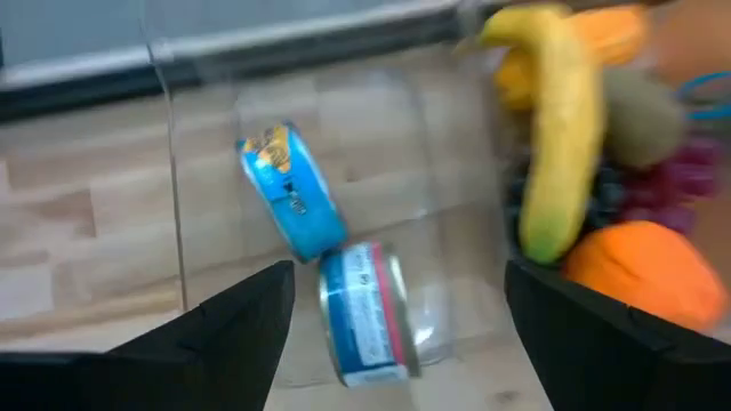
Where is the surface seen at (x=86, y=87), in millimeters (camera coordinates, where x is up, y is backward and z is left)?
(86, -259, 200)

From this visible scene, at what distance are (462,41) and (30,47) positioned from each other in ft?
1.066

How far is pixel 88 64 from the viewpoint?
26.8 centimetres

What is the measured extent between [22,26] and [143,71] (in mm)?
105

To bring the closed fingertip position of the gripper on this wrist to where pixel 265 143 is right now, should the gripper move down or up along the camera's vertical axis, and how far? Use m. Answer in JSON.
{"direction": "up", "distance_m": 0.053}

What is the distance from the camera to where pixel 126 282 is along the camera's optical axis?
10.00 inches

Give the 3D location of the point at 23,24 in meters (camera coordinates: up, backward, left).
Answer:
(0.138, -0.275, 0.259)

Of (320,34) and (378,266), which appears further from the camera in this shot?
(320,34)

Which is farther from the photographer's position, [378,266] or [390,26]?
[390,26]

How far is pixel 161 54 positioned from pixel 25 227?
6.00 inches

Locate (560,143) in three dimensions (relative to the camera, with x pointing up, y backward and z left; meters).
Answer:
(0.034, -0.191, -0.099)

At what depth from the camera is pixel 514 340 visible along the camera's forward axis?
26.8 cm

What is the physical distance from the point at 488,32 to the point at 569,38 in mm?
72

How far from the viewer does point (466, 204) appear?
0.280m

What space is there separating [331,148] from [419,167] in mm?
68

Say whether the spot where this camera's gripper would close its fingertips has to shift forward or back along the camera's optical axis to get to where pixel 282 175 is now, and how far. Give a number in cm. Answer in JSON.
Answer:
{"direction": "forward", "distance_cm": 7.2}

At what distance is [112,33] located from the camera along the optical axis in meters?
0.277

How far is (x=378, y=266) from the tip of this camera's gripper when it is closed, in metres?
0.079

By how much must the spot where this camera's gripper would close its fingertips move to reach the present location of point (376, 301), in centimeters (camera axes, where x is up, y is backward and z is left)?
(-2.6, -7.2, 0.6)

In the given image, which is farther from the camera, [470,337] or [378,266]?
[470,337]

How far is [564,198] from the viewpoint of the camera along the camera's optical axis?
0.187m

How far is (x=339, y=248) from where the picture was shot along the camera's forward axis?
0.206 metres

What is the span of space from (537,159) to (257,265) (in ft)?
0.640

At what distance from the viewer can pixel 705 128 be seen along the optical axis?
0.775ft

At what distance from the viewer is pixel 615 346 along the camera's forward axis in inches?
2.62
